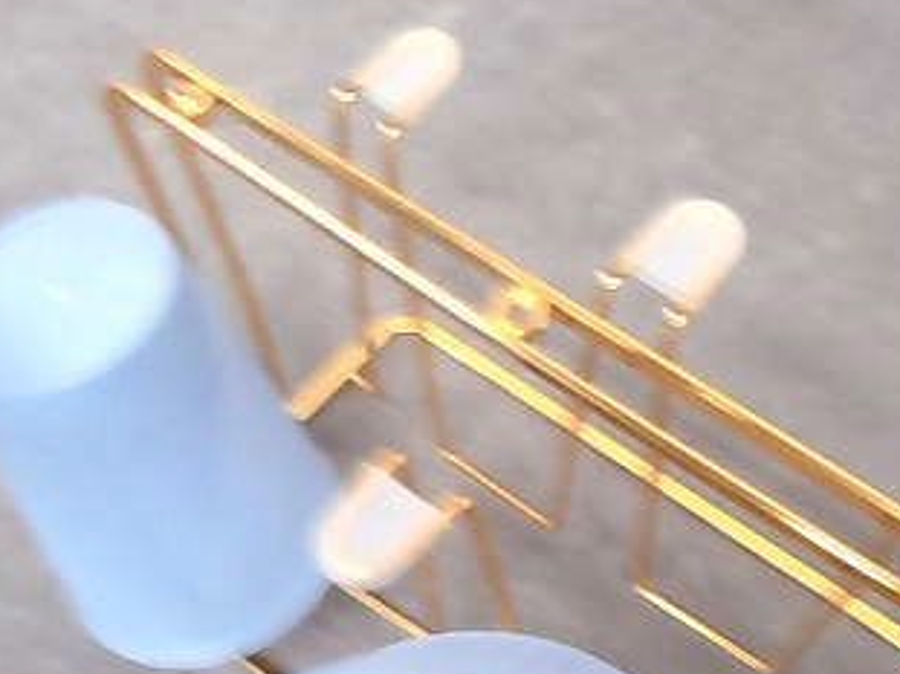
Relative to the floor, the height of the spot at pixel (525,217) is 0.0 centimetres.
